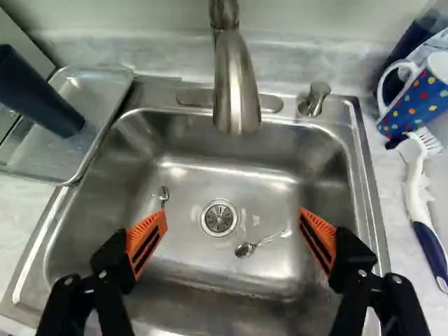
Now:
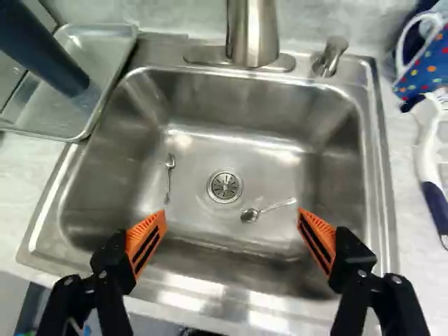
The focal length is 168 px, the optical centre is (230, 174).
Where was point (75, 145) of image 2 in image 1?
[66, 188]
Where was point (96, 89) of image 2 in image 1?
[91, 131]
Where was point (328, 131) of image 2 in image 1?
[318, 164]
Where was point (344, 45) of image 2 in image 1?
[326, 90]
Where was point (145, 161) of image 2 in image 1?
[138, 195]
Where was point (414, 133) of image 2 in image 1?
[401, 171]
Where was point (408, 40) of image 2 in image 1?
[388, 83]
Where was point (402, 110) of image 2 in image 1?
[387, 147]
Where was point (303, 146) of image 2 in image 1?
[295, 177]
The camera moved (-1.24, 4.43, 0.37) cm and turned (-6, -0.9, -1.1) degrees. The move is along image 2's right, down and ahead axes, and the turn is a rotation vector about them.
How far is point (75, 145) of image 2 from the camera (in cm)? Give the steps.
In image 1: (66, 188)
Lens distortion: small
With the camera's turn undone = (66, 188) rotated by (6, 0.9, 1.1) degrees = (71, 167)
Shift in y = 167 - 145 = 22 px
Pixels from centre = 167 - 174 = -7 px
Depth = (focal length × move down - pixels from centre × move ahead) / shift = (168 × 4.43 - (-7) × 0.37) / 22 = (744.24 - (-2.59)) / 22 = 746.83 / 22 = 33.9 cm
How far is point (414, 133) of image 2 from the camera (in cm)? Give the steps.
In image 1: (401, 171)
Lens distortion: too large to triangulate
Depth ≈ 31.7 cm
